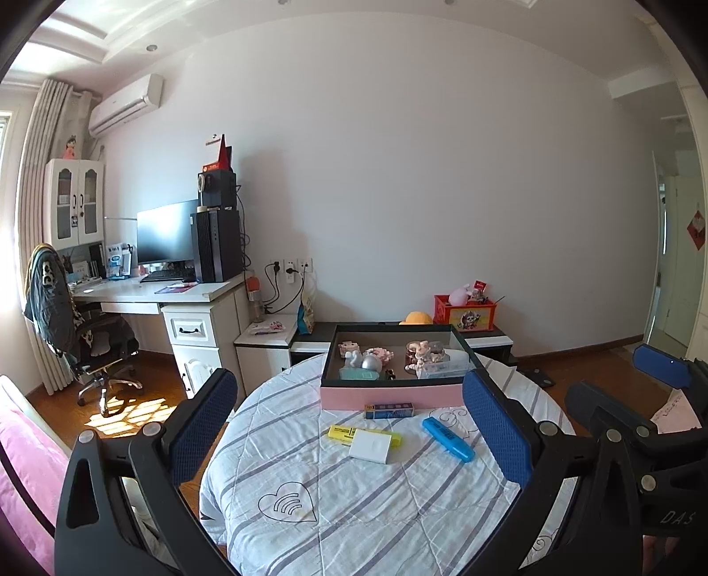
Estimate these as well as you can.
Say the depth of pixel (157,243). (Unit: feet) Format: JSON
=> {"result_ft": 4.7}
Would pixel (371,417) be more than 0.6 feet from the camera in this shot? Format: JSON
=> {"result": true}
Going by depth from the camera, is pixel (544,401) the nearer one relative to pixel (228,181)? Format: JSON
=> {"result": true}
